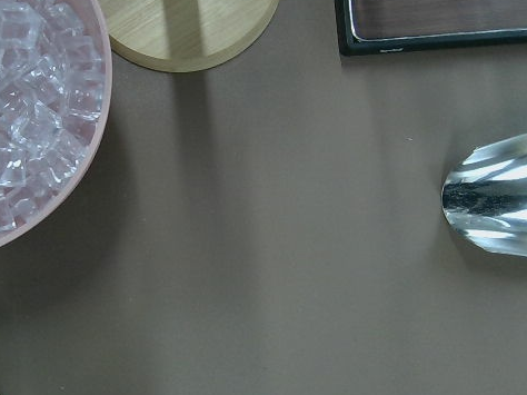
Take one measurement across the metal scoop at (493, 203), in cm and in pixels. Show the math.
Physical size: about 7.5 cm
Edge pixels: (493, 142), (493, 252)
Size in the image = 252 - 142 = 110 px
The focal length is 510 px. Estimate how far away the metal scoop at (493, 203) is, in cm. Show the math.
Depth = focal length * physical size / size in the image = 510 * 7.5 / 110 = 34.8 cm
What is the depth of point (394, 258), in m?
0.365
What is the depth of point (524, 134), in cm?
37.2
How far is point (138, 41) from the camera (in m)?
0.363
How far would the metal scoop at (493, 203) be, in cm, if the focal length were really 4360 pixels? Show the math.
Depth = focal length * physical size / size in the image = 4360 * 7.5 / 110 = 297.3 cm
